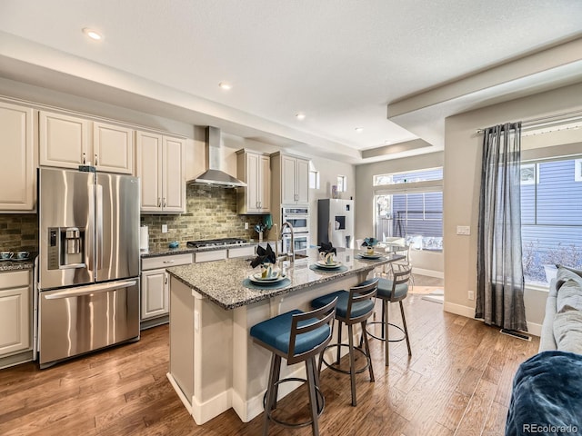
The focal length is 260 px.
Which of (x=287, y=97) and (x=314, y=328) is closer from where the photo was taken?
(x=314, y=328)

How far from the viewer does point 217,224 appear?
4344 millimetres

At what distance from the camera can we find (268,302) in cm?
186

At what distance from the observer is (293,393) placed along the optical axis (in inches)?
80.0

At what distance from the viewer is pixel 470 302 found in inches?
138

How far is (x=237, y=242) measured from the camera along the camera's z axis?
4.09m

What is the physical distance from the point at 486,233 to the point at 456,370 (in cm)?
181

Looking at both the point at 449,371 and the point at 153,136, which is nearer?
the point at 449,371

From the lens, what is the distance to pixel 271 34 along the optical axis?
227cm

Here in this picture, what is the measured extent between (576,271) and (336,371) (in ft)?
7.37

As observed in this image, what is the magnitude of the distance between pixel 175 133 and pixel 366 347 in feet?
11.8

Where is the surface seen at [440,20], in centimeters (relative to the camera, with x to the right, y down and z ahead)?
(122, -161, 210)

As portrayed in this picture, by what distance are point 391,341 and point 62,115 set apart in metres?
4.17

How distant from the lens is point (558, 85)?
2781 millimetres

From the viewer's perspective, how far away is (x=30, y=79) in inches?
104

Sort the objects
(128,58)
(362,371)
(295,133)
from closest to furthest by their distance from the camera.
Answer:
(362,371), (128,58), (295,133)

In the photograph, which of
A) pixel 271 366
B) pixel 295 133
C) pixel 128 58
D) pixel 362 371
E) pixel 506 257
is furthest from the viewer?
pixel 295 133

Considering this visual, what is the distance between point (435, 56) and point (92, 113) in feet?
12.8

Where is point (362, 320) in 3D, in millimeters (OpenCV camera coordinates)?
(562, 806, 2035)

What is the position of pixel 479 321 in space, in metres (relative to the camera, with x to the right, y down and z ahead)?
(2.47, 1.35, 3.39)

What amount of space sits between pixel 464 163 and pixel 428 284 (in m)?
2.64

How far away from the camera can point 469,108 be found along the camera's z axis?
337 cm

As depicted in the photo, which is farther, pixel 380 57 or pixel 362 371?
pixel 380 57
